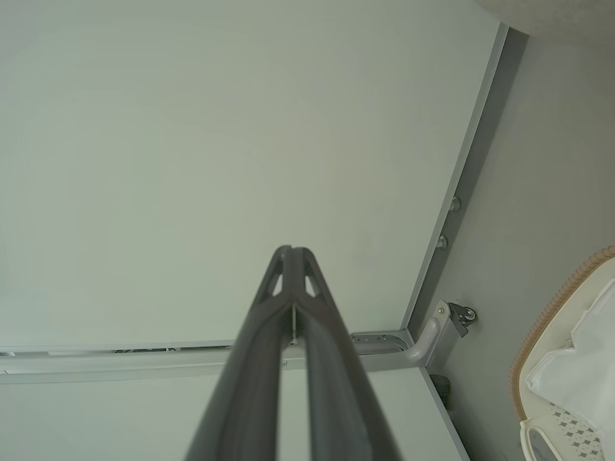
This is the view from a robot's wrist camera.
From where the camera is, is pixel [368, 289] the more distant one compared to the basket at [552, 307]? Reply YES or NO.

YES.

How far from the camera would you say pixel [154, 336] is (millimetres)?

814 mm.

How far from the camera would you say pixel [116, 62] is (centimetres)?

48.2 cm.

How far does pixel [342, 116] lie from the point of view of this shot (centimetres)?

59.3 cm.

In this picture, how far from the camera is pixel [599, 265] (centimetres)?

34.1 cm.

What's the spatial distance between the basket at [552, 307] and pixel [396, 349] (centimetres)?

57.0 cm.

